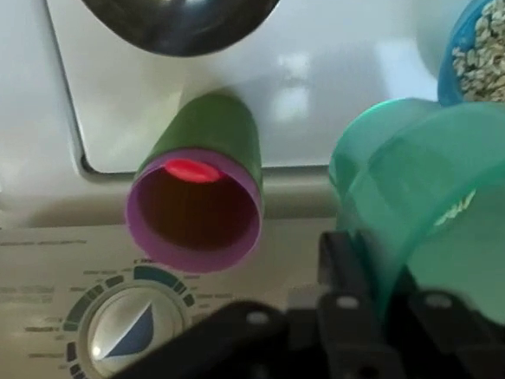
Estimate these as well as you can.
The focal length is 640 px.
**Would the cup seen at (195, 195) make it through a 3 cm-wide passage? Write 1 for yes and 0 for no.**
0

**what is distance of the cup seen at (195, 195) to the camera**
404 mm.

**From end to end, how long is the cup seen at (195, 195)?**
109 mm.

